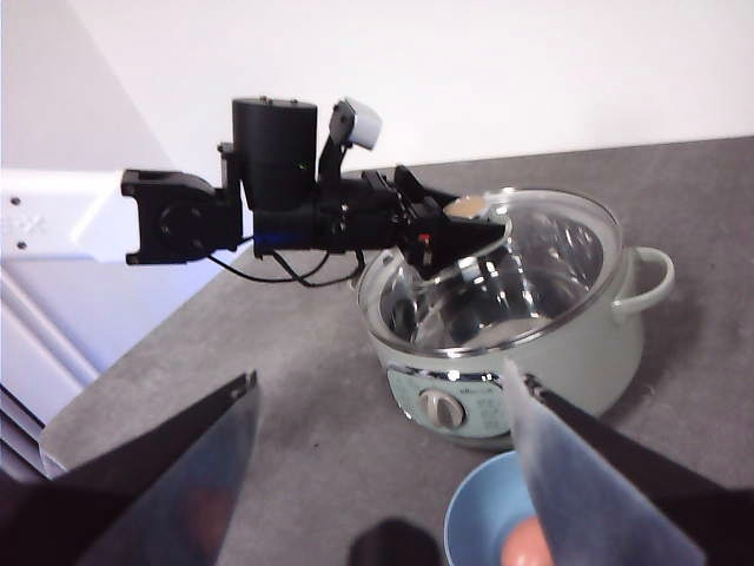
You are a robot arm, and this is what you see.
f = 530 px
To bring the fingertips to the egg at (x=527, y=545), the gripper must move 9.7 centimetres right, 22.8 centimetres down and 16.0 centimetres forward.
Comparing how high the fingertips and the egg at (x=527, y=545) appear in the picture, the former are higher.
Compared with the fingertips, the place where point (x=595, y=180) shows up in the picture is higher.
